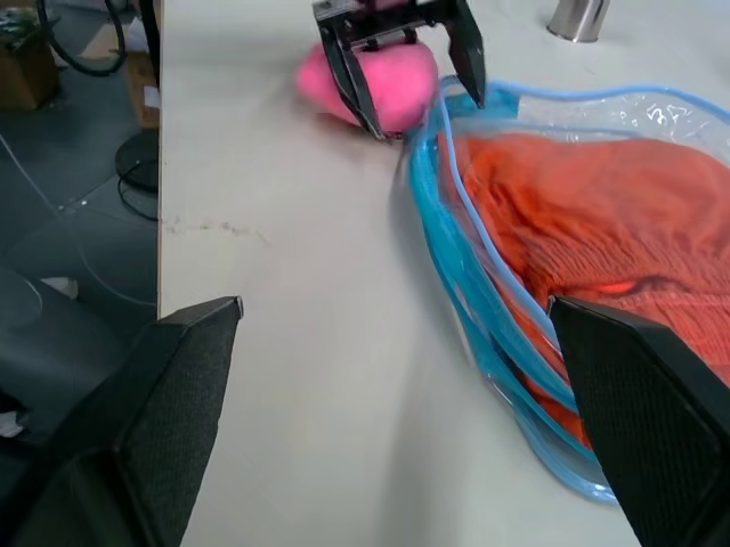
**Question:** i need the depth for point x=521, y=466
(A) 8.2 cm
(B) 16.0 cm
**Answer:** B

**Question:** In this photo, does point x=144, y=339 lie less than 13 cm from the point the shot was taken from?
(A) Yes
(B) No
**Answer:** A

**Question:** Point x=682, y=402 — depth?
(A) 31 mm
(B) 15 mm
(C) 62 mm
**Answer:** C

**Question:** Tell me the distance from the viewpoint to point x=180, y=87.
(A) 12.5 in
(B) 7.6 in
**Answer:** A

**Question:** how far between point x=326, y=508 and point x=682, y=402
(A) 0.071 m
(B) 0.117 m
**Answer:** B

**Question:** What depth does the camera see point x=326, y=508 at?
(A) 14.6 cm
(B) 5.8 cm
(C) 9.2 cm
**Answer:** A

